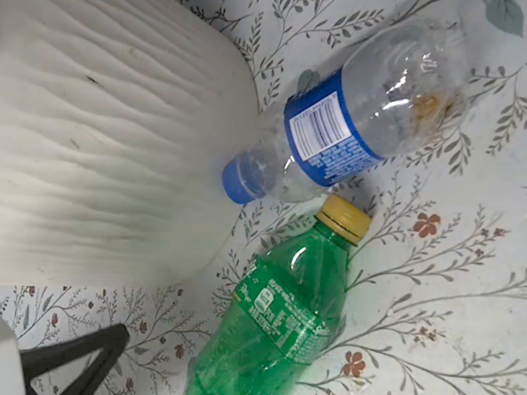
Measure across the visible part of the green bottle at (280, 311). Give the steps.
True size ≈ 6.8 cm
Edges: (236, 287), (330, 340)
Apparent size = √((330 − 236)² + (340 − 287)²) = 108 px
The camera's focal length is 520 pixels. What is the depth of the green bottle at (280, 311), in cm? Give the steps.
Depth = focal length × true size ÷ apparent size = 520 × 6.8 ÷ 108 = 32.7 cm
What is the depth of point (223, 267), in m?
0.411
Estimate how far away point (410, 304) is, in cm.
29.8
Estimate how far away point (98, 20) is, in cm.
29.0
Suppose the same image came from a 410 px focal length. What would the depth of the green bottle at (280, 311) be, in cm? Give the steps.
Depth = focal length × true size ÷ apparent size = 410 × 6.8 ÷ 108 = 25.8 cm
